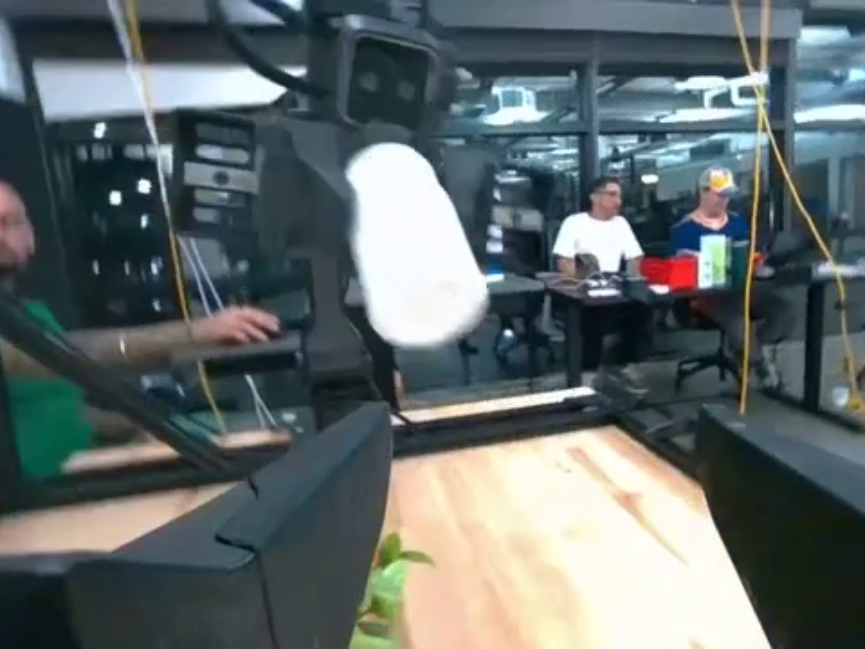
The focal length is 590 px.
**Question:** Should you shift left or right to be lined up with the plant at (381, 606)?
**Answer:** left

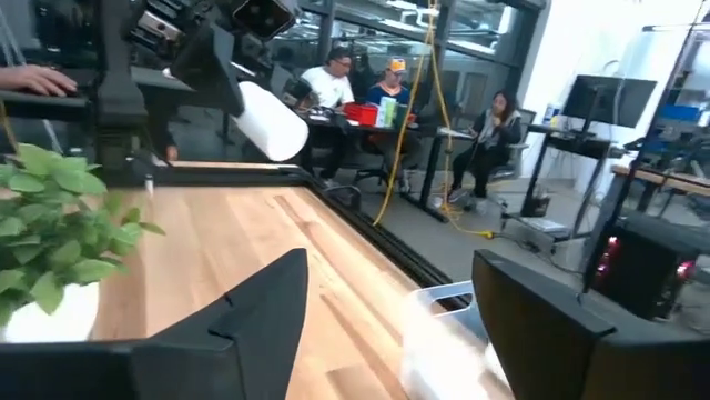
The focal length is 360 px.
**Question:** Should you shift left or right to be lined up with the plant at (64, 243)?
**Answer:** left

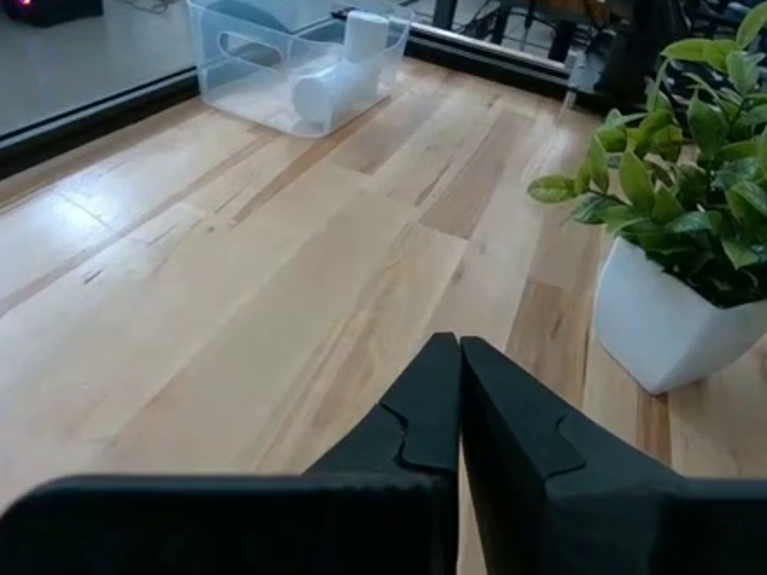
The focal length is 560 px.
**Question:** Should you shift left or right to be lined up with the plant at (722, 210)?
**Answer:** right

